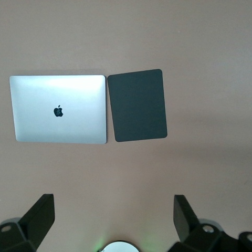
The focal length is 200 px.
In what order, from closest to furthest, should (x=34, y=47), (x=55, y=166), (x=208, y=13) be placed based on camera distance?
(x=208, y=13)
(x=34, y=47)
(x=55, y=166)

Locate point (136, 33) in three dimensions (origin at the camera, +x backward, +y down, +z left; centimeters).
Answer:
(-58.5, -26.6, -3.1)

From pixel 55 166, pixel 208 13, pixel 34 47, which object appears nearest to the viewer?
pixel 208 13

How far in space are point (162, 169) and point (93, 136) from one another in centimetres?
24.4

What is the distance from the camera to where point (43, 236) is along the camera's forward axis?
0.13 meters

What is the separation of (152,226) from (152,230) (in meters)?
0.02

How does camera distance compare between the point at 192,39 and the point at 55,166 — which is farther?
the point at 55,166

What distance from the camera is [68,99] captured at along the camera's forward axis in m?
0.63

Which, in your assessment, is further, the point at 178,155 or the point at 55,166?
the point at 55,166

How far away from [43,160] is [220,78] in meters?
0.61

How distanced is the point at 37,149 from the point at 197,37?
605mm

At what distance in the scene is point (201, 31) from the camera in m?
0.57

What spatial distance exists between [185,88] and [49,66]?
1.368 feet

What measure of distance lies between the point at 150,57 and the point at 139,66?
0.04 m

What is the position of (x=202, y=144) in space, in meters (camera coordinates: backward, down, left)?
(-0.628, 0.058, -0.238)

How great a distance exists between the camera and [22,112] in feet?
2.15

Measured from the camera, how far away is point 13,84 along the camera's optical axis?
0.64 metres

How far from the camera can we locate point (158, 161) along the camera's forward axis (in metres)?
0.65

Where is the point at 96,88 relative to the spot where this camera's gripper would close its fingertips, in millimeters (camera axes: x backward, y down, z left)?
(-448, -178, 78)

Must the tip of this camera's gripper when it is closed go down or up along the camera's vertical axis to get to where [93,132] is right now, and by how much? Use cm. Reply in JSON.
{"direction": "up", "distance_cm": 4.3}

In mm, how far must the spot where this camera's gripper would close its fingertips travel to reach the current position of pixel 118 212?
582

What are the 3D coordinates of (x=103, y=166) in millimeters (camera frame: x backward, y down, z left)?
(-669, 132, 75)

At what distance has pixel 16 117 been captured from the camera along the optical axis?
0.66m

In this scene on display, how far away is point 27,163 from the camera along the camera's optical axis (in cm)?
69.1

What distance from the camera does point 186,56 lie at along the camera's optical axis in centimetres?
58.5

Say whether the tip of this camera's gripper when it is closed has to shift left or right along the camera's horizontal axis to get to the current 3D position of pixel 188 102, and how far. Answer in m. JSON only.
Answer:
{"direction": "right", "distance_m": 0.197}

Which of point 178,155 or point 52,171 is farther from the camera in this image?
point 52,171
